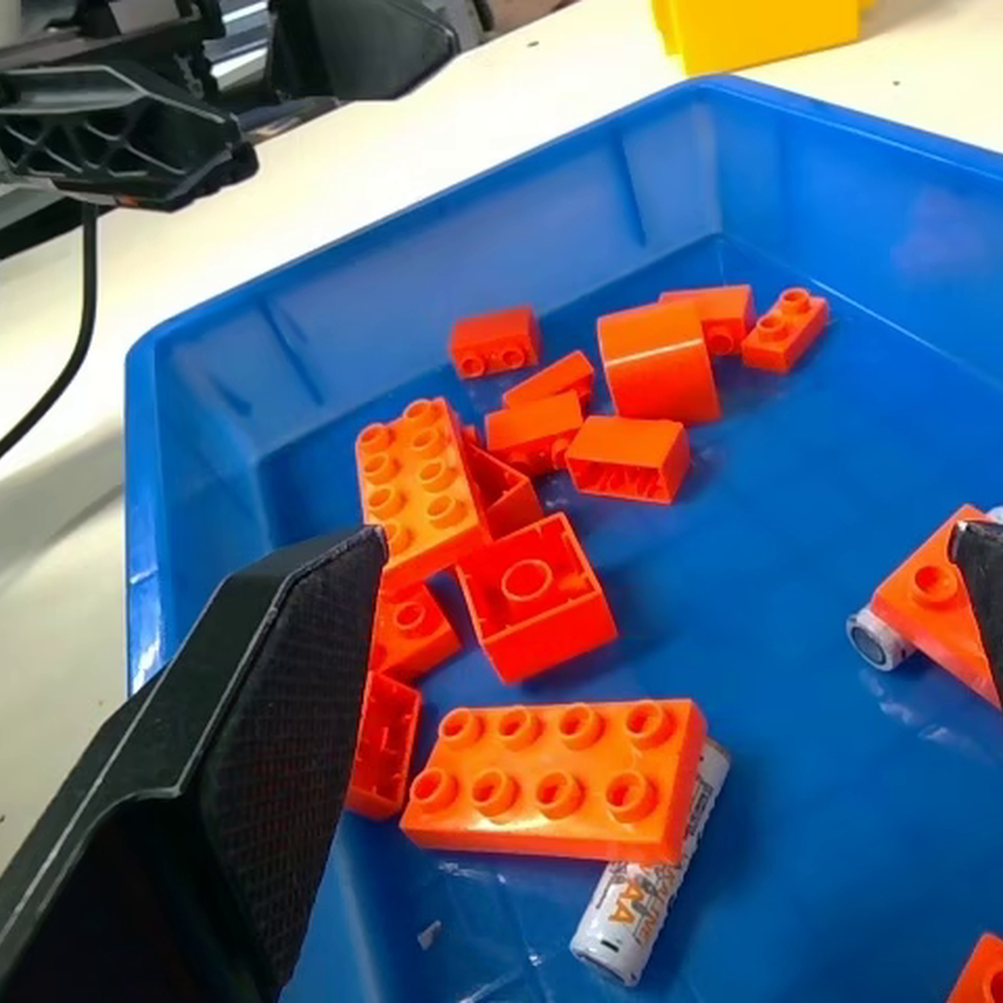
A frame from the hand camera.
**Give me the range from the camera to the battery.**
14.8 cm

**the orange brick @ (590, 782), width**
2.9 cm

